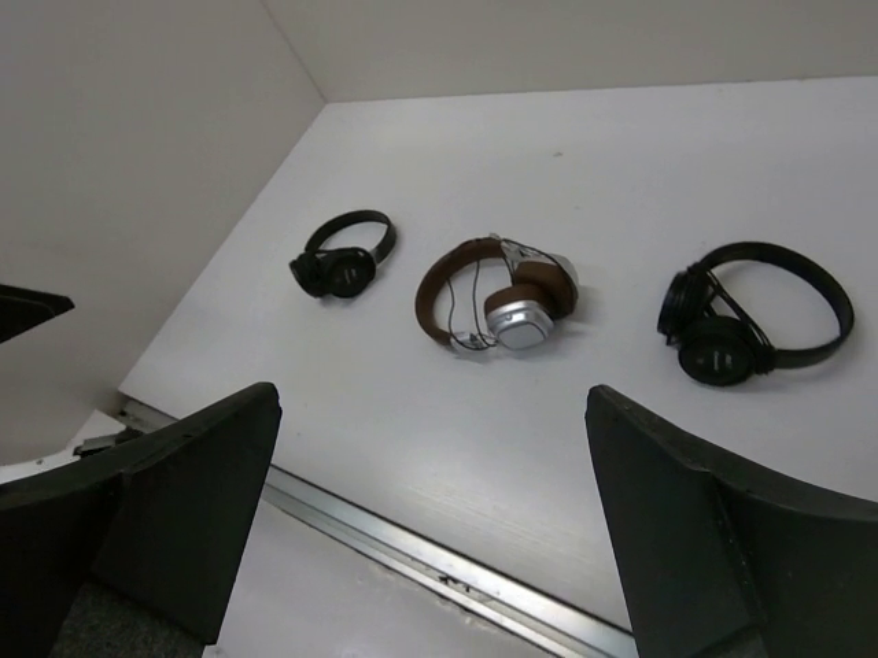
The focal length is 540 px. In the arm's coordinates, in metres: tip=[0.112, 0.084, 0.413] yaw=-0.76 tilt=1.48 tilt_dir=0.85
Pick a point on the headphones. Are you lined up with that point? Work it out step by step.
Headphones: at (723, 350)
Where the gripper would land if lowered vertically: (627, 598)
Offset right in the picture ≈ 0.124 m
Offset up in the picture ≈ 0.191 m
Picture right, in the arm's axes = (cos(yaw), sin(yaw)) = (cos(-0.76), sin(-0.76)) = (0.725, -0.689)
Picture up, in the arm's axes = (-sin(yaw), cos(yaw)) = (0.689, 0.725)
Move = offset right × picture right + offset up × picture up = 0.124 × (0.725, -0.689) + 0.191 × (0.689, 0.725) = (0.221, 0.053) m
Target = tip + move = (0.112, 0.084) + (0.221, 0.053) = (0.333, 0.137) m
Distance to move = √(0.221² + 0.053²) = 0.227 m
Lined up (within 0.02 m)? 0.227 ≥ 0.02, so no
